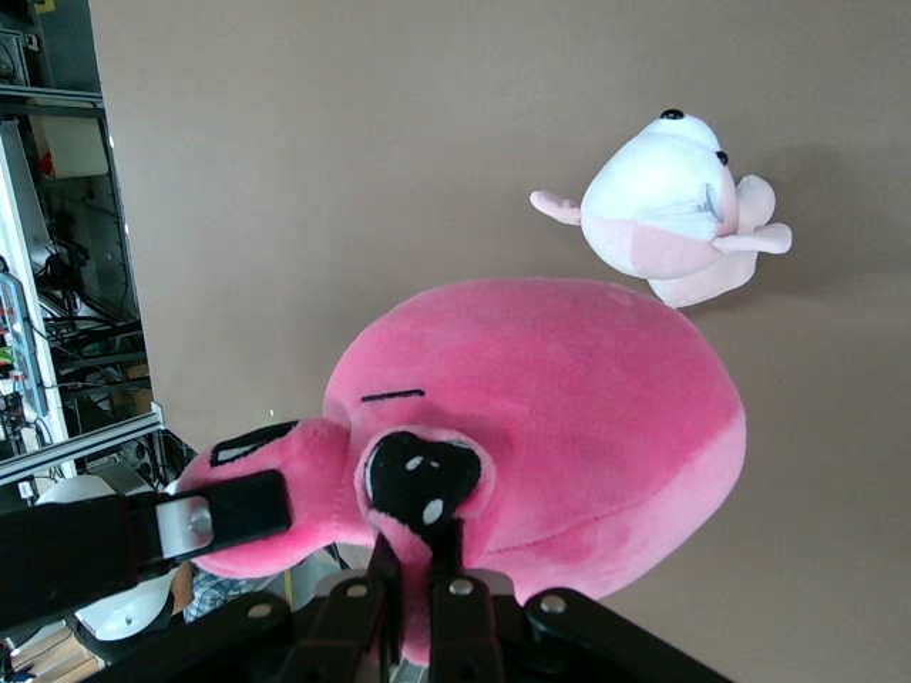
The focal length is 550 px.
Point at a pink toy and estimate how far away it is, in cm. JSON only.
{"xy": [561, 416], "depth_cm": 16.4}
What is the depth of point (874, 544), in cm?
46.7
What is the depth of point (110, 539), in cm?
17.1
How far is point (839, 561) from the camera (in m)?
0.488
